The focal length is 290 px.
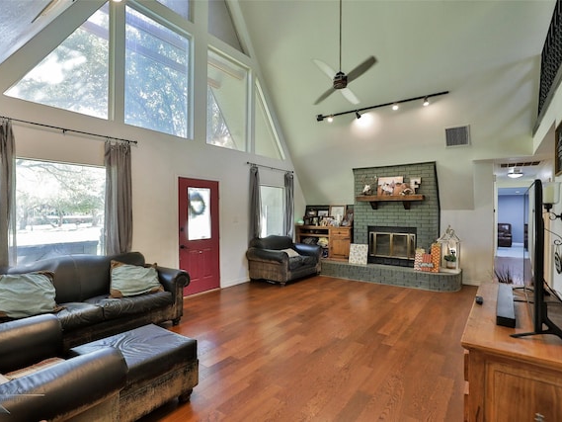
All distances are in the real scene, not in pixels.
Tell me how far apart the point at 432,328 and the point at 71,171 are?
483 centimetres

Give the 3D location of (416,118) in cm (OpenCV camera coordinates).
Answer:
(246, -169, 528)

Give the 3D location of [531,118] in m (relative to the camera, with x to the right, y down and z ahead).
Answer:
(3.88, -1.44, 4.50)

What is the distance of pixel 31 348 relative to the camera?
1.85 metres

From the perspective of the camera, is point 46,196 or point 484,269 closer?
point 46,196

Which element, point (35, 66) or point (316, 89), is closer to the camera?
point (35, 66)

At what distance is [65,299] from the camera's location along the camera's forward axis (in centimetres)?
316

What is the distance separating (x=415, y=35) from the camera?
429cm

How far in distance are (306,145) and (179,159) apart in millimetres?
3130

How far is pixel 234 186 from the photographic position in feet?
18.4

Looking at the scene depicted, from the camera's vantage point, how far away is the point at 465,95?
4687mm

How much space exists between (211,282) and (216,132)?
9.04 feet

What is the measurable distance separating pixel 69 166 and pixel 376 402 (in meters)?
4.10

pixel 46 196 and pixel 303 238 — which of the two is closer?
pixel 46 196

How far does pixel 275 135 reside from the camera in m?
6.74

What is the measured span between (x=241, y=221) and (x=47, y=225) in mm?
3091

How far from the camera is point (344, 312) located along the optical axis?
13.3 ft

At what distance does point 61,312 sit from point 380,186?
5.84 metres

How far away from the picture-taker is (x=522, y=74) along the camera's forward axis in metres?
4.13

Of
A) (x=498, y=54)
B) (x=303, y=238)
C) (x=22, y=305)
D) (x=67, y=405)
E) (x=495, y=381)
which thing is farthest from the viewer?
(x=303, y=238)

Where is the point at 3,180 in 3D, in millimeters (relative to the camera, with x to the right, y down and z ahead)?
(-2841, -313, 2932)

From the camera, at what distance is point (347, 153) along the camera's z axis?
6482 mm

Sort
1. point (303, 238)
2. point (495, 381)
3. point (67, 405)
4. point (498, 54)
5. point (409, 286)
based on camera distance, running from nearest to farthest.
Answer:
1. point (67, 405)
2. point (495, 381)
3. point (498, 54)
4. point (409, 286)
5. point (303, 238)
